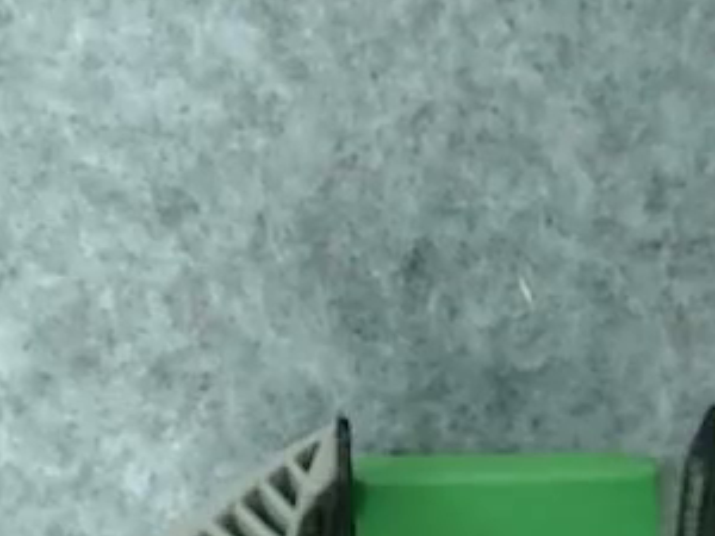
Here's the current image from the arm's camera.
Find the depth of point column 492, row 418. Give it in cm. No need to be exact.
13 cm.
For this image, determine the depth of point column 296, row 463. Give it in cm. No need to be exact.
12 cm.
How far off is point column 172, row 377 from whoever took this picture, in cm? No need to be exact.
13 cm.
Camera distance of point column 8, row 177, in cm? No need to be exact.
13 cm.
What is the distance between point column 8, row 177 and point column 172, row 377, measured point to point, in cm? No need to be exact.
3 cm.
